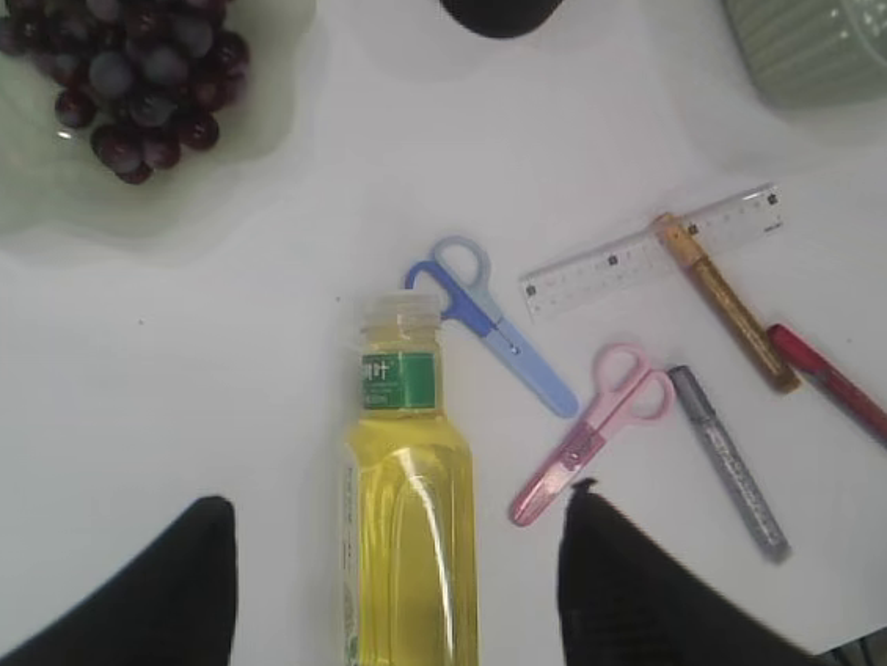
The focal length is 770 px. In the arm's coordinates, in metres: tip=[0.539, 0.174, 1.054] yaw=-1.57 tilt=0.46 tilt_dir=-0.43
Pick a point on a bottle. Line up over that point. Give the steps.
Bottle: at (407, 473)
Going straight down, the gripper lands at: (280, 429)
Error right in the image: about 0.055 m
Error up in the image: about -0.017 m
Image right, in the arm's axes = (cos(yaw), sin(yaw)) = (cos(-1.57), sin(-1.57)) = (0.001, -1.000)
Image up, in the arm's axes = (-sin(yaw), cos(yaw)) = (1.000, 0.001)
Move = error right * image right + error up * image up = 0.055 * (0.001, -1.000) + (-0.017) * (1.000, 0.001) = (-0.017, -0.055) m
Goal = tip + move = (0.539, 0.174) + (-0.017, -0.055) = (0.522, 0.119) m
Distance to move = sqrt((-0.017)^2 + (-0.055)^2) = 0.058 m
Lined up before moving (within 0.02 m)? 0.058 >= 0.02, so no
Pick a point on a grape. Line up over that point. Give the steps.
Grape: at (110, 74)
Going straight down, the gripper lands at: (280, 429)
Error right in the image: about -0.078 m
Error up in the image: about 0.156 m
Image right, in the arm's axes = (cos(yaw), sin(yaw)) = (cos(-1.57), sin(-1.57)) = (0.001, -1.000)
Image up, in the arm's axes = (-sin(yaw), cos(yaw)) = (1.000, 0.001)
Move = error right * image right + error up * image up = -0.078 * (0.001, -1.000) + 0.156 * (1.000, 0.001) = (0.156, 0.078) m
Goal = tip + move = (0.539, 0.174) + (0.156, 0.078) = (0.695, 0.252) m
Distance to move = sqrt(0.156^2 + 0.078^2) = 0.174 m
Lined up before moving (within 0.02 m)? 0.174 >= 0.02, so no
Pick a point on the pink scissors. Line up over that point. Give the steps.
Pink scissors: at (613, 410)
Going straight down, the gripper lands at: (280, 429)
Error right in the image: about 0.188 m
Error up in the image: about 0.011 m
Image right, in the arm's axes = (cos(yaw), sin(yaw)) = (cos(-1.57), sin(-1.57)) = (0.001, -1.000)
Image up, in the arm's axes = (-sin(yaw), cos(yaw)) = (1.000, 0.001)
Move = error right * image right + error up * image up = 0.188 * (0.001, -1.000) + 0.011 * (1.000, 0.001) = (0.011, -0.188) m
Goal = tip + move = (0.539, 0.174) + (0.011, -0.188) = (0.550, -0.014) m
Distance to move = sqrt(0.011^2 + (-0.188)^2) = 0.188 m
Lined up before moving (within 0.02 m)? 0.188 >= 0.02, so no
